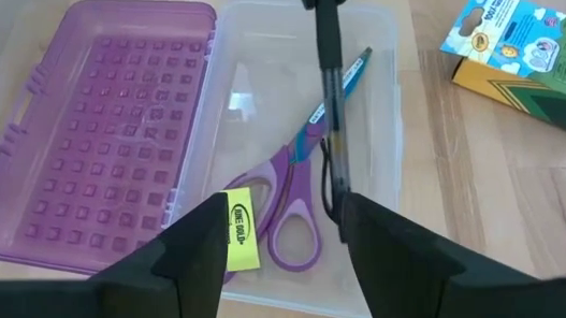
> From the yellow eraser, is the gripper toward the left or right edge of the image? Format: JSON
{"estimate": "right"}
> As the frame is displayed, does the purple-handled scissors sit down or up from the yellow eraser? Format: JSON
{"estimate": "up"}
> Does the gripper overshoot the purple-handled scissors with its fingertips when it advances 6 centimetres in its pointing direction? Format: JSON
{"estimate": false}
